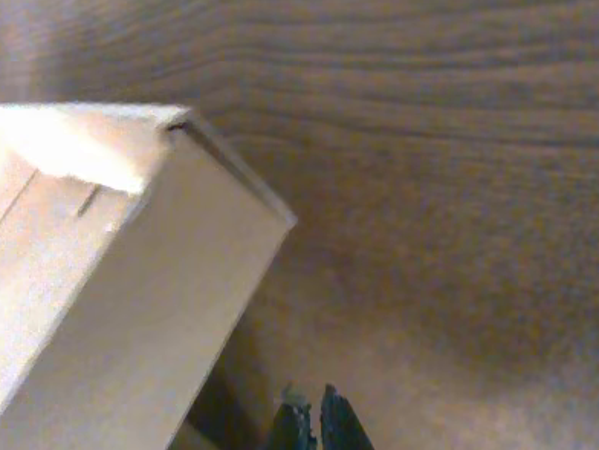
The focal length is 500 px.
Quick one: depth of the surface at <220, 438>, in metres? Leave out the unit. 0.198
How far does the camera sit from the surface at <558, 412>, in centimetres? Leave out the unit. 9.5
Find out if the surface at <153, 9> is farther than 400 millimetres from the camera nope
